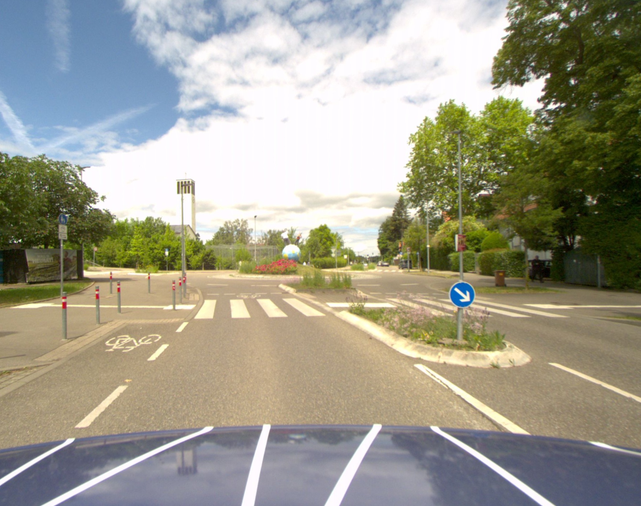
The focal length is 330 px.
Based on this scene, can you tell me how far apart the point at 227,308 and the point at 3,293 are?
11.0m

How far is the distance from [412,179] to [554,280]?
31.6 metres

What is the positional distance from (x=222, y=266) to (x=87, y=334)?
4093cm

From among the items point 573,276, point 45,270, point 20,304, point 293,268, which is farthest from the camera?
point 293,268

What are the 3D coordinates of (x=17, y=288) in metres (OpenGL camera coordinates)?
(-15.91, -1.86, -14.65)

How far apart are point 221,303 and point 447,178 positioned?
48333mm

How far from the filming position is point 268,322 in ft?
27.6

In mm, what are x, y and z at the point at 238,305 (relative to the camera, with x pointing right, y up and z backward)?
(-3061, -1897, -11465)

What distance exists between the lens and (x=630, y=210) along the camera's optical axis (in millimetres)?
17285

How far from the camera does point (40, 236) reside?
605 inches

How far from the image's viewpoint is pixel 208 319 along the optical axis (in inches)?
343

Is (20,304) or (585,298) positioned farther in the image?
(585,298)

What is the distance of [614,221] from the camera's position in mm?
17277

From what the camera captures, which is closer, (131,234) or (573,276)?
(573,276)

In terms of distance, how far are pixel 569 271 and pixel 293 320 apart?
63.9 ft

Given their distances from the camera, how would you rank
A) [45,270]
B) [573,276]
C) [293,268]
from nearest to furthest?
[45,270]
[573,276]
[293,268]

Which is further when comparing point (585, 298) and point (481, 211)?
point (481, 211)

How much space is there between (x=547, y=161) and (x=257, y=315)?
1644 centimetres

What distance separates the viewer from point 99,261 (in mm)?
45529

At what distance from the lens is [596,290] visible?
1872 centimetres

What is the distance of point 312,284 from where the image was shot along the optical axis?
16101mm

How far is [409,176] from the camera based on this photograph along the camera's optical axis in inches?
2036

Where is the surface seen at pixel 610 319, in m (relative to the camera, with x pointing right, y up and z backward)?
(7.62, -1.81, -10.26)
